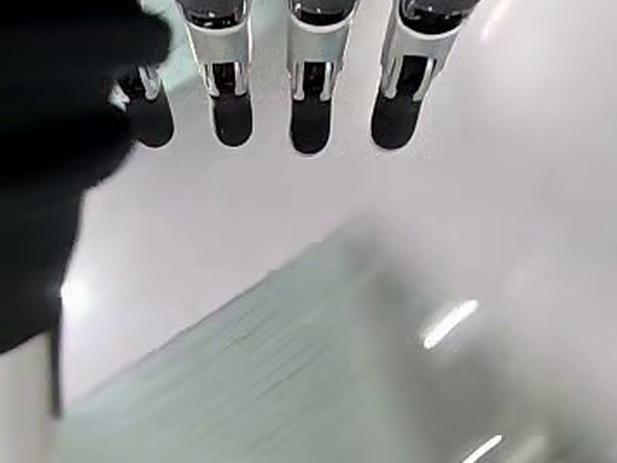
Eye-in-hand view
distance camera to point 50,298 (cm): 7
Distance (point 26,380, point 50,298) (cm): 1
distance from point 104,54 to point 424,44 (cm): 10
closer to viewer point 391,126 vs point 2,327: point 2,327
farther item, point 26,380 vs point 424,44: point 424,44
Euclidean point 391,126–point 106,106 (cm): 17
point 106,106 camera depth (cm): 7
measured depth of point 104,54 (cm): 6
